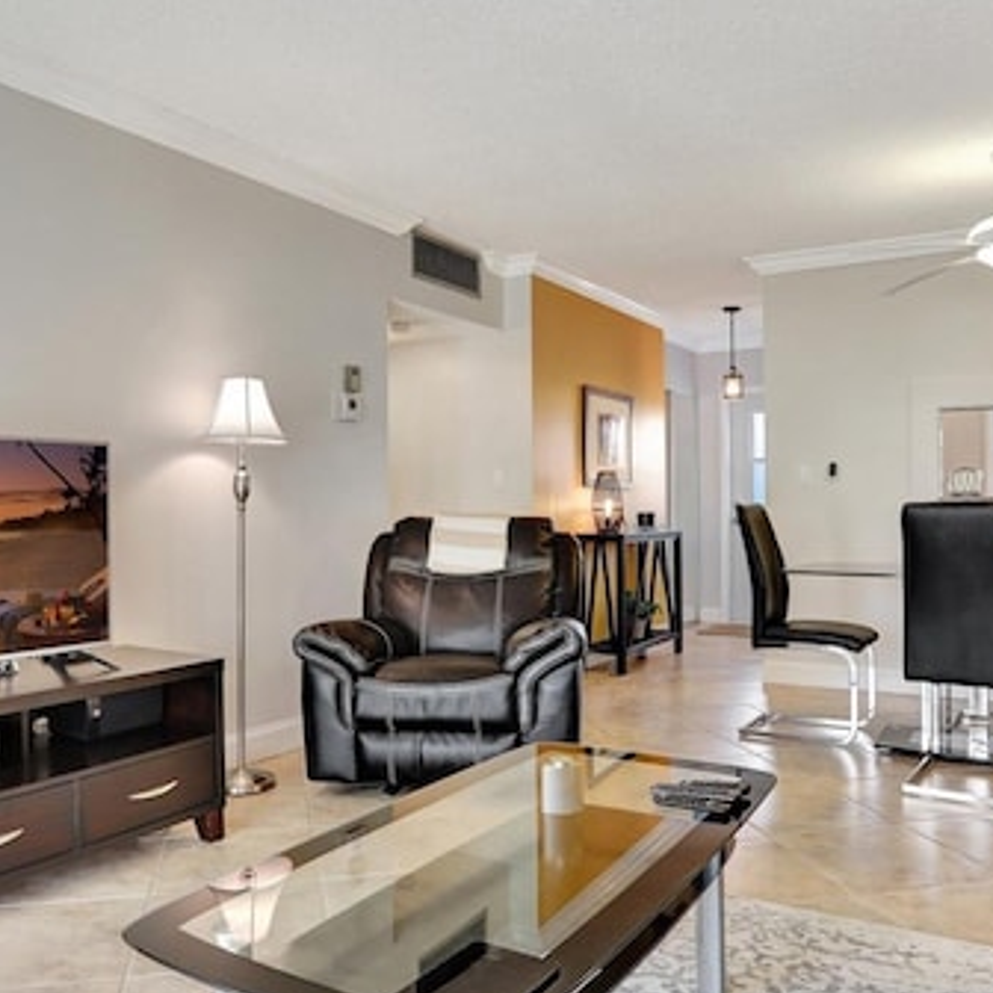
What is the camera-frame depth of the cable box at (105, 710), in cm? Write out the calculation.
Edges: (49, 727), (164, 705)
Actual size across the view: about 37.4 cm
Apparent size = sqrt((164 - 49)^2 + (727 - 705)^2) = 117 px
Focal length: about 1000 px
Depth = focal length * actual size / apparent size = 1000 * 37.4 / 117 = 319.7 cm
